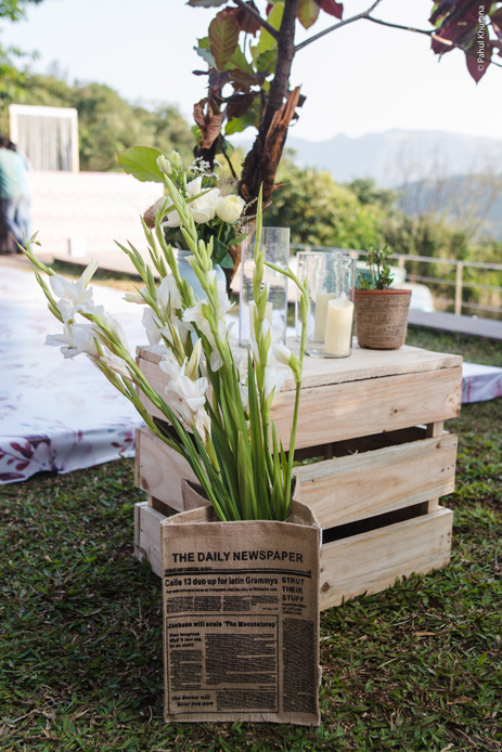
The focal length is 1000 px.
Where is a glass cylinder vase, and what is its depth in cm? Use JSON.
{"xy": [269, 281], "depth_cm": 190.5}
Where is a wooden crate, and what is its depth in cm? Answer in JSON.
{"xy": [354, 464], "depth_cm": 192.9}
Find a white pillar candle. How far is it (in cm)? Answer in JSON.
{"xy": [338, 327], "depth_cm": 197.0}
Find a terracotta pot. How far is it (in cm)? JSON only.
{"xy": [382, 318], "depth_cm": 206.3}
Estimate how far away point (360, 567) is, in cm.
197.6
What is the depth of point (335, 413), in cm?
189.4
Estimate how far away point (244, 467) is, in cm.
159.7
